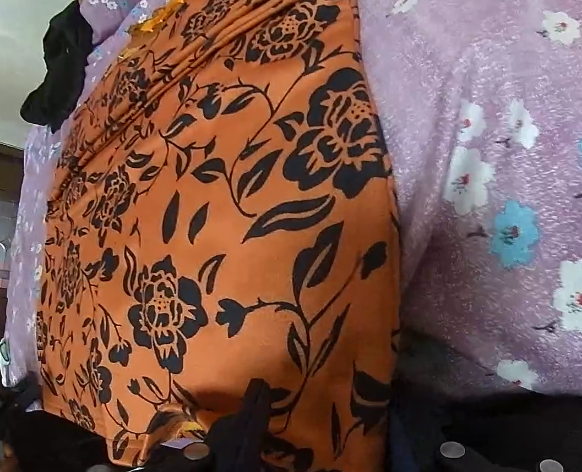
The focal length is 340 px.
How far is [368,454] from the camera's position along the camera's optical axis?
9.3 cm

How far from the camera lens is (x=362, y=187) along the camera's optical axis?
5.36 inches

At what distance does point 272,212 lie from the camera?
15.8 cm

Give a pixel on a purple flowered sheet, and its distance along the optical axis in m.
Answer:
(561, 129), 0.096 m

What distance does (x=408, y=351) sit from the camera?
0.413 ft

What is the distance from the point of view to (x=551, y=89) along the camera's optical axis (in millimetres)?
100

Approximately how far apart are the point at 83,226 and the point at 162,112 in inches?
5.54

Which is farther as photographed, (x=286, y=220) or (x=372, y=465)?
(x=286, y=220)

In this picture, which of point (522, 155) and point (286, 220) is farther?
point (286, 220)

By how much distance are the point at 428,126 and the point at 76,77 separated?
2.414ft

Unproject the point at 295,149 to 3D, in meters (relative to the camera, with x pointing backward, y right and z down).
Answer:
(-0.161, 0.002, -0.042)

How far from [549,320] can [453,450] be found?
6.3 centimetres

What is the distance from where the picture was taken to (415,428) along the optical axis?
0.255 ft

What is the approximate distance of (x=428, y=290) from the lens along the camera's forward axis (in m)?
0.12

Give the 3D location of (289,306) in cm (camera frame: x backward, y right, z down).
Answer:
(-14.1, -0.1, 3.0)

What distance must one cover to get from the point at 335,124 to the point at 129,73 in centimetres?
30.6

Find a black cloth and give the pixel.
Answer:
[58,69]

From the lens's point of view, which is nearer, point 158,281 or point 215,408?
point 215,408

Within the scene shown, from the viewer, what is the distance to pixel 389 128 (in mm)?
142
